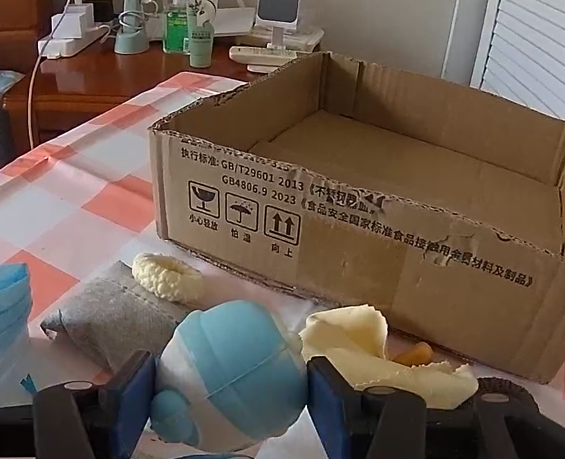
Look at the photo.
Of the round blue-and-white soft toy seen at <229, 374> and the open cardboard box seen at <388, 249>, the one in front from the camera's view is the round blue-and-white soft toy.
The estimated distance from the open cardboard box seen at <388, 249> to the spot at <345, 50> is 889 millimetres.
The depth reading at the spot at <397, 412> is 87 millimetres.
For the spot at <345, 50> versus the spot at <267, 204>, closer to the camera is the spot at <267, 204>.
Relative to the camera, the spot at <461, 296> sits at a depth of 242 millimetres.
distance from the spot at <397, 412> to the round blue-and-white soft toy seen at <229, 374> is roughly 49 millimetres
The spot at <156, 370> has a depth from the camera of 129 millimetres.
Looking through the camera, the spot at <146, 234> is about 332 millimetres away.
